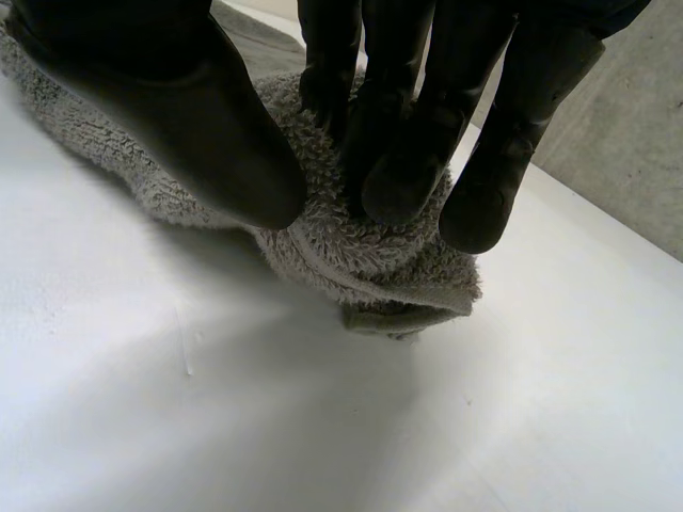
Q1. Tell me the distance from the viewpoint to the spot at column 649, row 345. Measure in inches. Tell me briefly.
A1. Maybe 12.2 in.

Q2. Give the depth of the spot at column 131, row 260 relative to the camera. Measure in inches. Answer in a sentence.
A2. It's roughly 7.0 in from the lens.

Q3. Between the spot at column 619, row 155 and the spot at column 300, row 431, how far is it (inches)? Tell me briefly.
A3. ~23.9 in

Q4. Find the distance between the spot at column 578, row 194 and the spot at column 348, row 380. Measure in inches. Tell me briefly.
A4. Estimated: 22.5 in.

